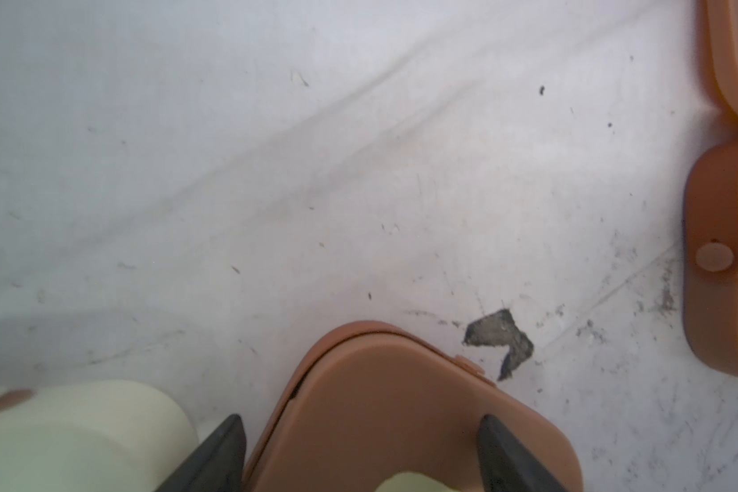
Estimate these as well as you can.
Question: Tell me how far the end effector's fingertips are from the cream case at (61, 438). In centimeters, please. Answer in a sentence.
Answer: From the fingertips, the distance to the cream case at (61, 438) comes to 7.9 centimeters.

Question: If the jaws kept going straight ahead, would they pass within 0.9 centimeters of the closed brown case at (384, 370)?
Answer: No

